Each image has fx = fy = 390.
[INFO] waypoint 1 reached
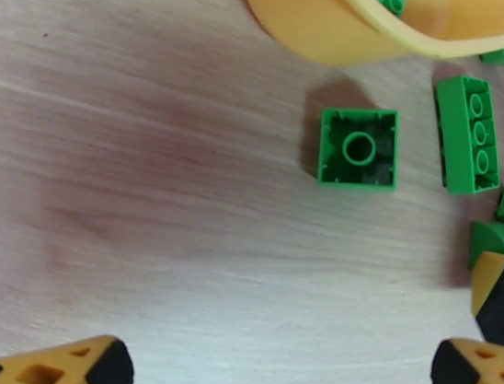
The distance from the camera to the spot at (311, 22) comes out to 12.1 cm.
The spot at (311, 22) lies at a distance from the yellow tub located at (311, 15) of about 0.5 cm.
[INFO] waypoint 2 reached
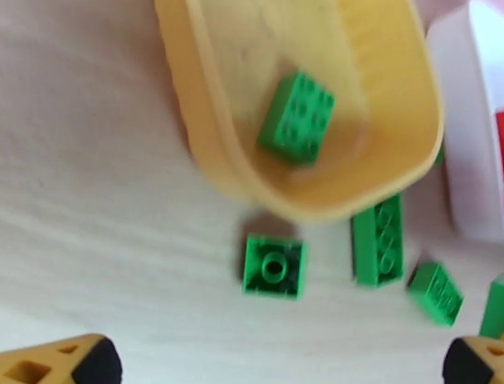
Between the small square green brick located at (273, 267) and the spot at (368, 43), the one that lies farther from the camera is the spot at (368, 43).
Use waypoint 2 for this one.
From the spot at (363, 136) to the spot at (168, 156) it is 13.9 cm.
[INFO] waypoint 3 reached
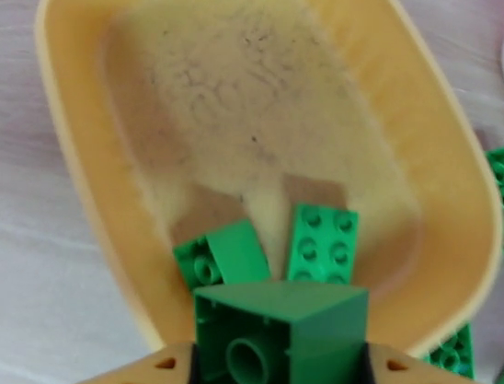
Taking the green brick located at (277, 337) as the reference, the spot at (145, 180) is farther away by 12.4 cm.
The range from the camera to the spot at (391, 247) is 20.7 cm.
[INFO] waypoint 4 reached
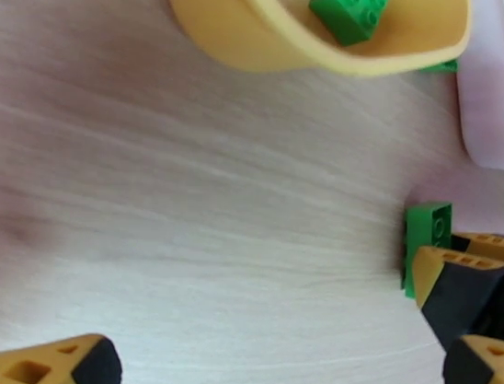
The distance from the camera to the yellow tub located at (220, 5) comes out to 11.0 cm.
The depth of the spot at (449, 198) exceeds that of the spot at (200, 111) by 12.8 cm.
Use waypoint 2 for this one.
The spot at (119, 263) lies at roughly 18.3 cm from the camera.
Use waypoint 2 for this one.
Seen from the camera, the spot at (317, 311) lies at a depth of 24.5 cm.
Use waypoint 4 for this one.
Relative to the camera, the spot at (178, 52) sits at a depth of 14.8 cm.
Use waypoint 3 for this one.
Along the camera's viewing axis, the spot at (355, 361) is 8.1 cm out.
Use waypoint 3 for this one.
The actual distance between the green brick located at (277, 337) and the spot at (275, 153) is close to 14.1 cm.
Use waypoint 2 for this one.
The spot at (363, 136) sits 26.4 cm from the camera.
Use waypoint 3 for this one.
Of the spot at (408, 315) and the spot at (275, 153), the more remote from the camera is the spot at (275, 153).
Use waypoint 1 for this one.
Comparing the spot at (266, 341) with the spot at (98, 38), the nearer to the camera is the spot at (98, 38).
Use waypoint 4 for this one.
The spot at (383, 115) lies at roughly 22.5 cm from the camera.
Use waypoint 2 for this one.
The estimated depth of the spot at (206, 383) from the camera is 20.2 cm.
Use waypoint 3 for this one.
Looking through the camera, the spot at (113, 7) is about 20.2 cm away.
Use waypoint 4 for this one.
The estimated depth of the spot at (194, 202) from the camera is 15.7 cm.
